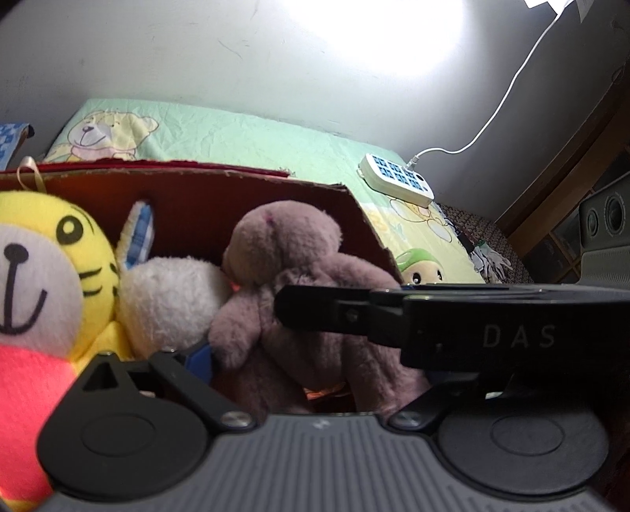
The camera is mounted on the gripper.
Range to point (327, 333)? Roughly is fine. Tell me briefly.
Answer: The estimated depth of point (327, 333) from the camera is 5 in.
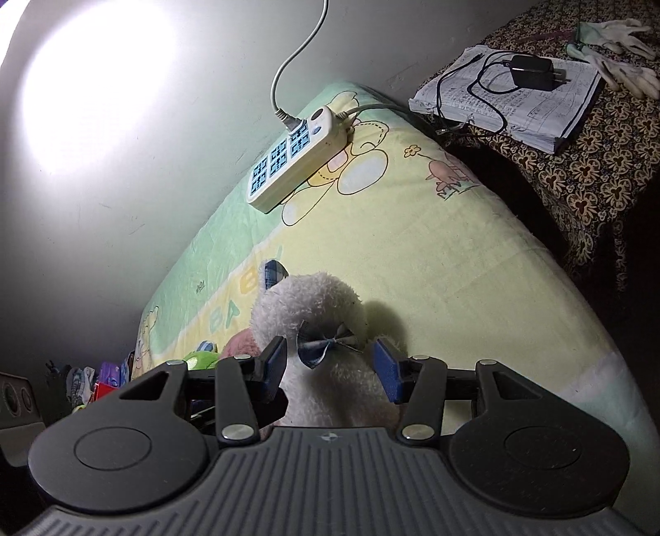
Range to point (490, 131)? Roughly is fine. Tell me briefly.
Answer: The estimated depth of point (490, 131) from the camera is 14 in.
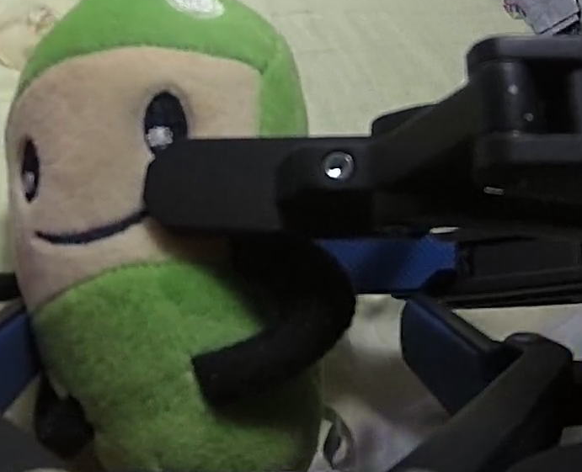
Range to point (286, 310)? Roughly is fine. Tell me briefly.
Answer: The estimated depth of point (286, 310) from the camera is 5 in.
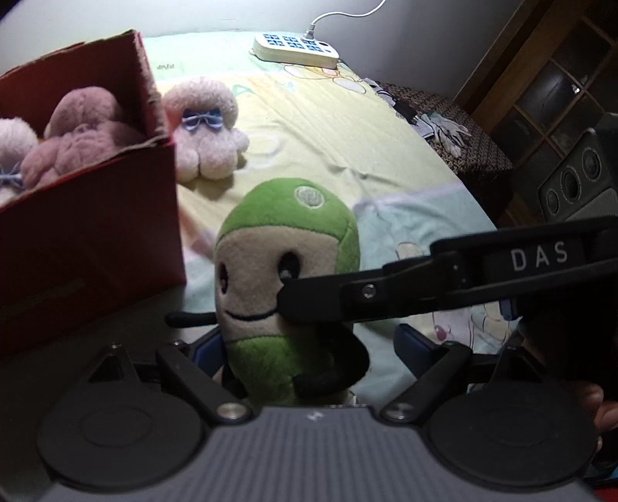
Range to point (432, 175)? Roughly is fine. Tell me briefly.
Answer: The estimated depth of point (432, 175) from the camera is 16 in.
